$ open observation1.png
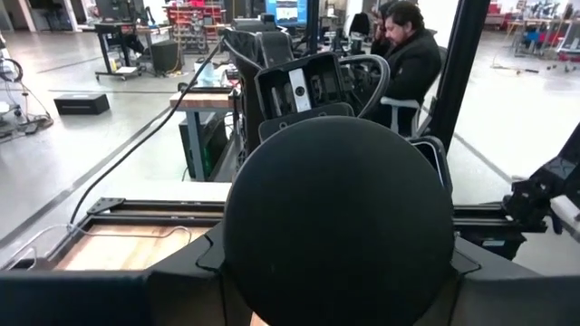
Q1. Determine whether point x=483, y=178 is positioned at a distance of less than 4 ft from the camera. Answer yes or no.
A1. no

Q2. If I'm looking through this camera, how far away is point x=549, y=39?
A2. 15.0 ft

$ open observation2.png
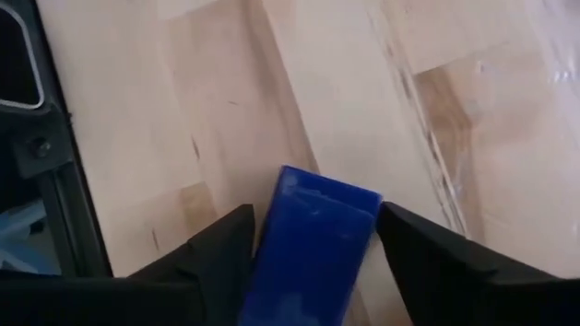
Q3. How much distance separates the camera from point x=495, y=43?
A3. 0.3 ft

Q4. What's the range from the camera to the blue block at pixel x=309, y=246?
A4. 0.3 ft

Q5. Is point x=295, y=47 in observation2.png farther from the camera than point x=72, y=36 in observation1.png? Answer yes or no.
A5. no

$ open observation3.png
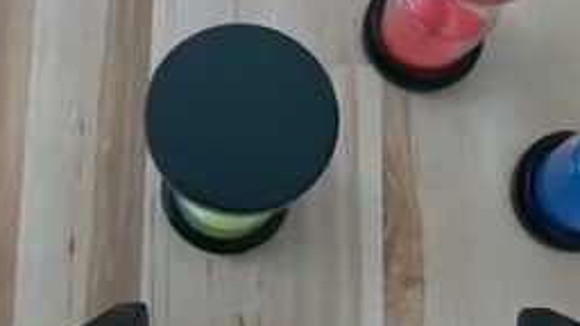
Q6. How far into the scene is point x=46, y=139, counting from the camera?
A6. 0.9 ft

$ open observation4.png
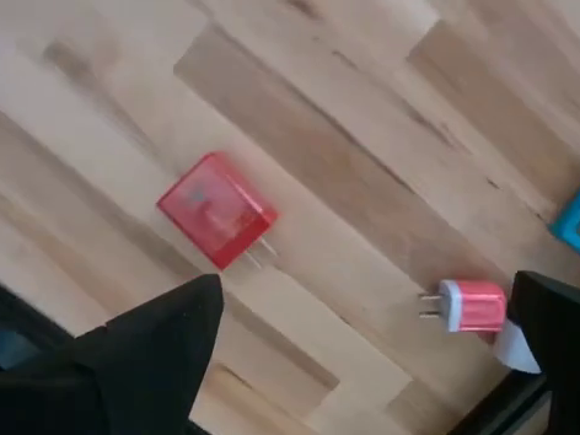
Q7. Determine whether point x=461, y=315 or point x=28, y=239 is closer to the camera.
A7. point x=461, y=315

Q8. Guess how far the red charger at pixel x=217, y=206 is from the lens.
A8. 0.8 ft

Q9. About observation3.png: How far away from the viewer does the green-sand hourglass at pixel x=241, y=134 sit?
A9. 0.6 ft

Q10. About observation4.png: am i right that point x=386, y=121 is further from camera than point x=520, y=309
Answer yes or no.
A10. yes

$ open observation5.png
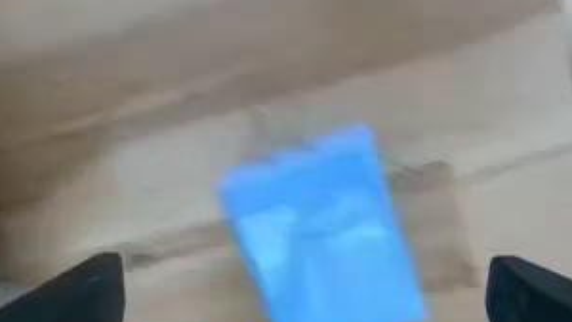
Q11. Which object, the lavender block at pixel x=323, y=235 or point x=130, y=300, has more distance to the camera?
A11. point x=130, y=300

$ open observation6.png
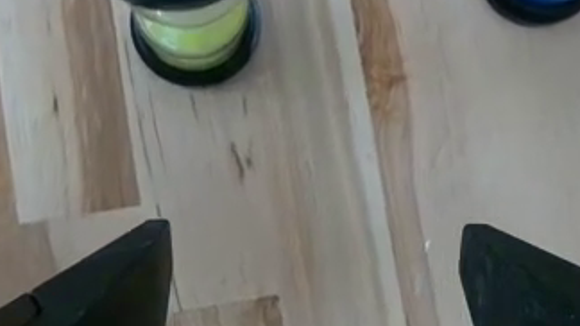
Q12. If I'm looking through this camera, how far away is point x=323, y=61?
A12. 0.7 ft

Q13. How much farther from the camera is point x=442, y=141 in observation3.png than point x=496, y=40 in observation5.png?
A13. 0.3 ft

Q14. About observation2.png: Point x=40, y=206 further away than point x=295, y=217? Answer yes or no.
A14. yes

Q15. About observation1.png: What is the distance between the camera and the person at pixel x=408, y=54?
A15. 6.3 ft

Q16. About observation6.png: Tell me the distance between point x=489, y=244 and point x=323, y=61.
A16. 0.4 ft

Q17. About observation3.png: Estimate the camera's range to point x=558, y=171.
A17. 0.9 ft

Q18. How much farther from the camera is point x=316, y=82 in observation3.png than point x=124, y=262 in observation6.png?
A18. 0.3 ft

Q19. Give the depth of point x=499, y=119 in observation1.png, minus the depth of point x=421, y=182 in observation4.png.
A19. 10.9 ft

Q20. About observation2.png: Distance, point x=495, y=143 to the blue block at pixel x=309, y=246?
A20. 0.2 ft

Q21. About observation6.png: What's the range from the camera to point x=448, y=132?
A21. 0.7 ft

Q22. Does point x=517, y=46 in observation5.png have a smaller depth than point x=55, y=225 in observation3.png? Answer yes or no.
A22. yes

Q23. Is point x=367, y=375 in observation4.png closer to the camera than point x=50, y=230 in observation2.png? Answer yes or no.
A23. no

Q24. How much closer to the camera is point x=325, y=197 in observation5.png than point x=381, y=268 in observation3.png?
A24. 0.3 ft

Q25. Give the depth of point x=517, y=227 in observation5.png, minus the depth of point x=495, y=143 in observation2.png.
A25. 0.3 ft

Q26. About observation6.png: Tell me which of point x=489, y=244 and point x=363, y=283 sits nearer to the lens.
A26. point x=489, y=244

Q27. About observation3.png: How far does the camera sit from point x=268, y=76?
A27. 0.6 ft

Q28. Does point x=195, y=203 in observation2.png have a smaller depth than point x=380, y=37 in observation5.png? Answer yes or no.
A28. yes

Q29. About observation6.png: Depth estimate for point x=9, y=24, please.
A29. 0.7 ft

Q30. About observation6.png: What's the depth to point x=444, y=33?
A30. 0.7 ft

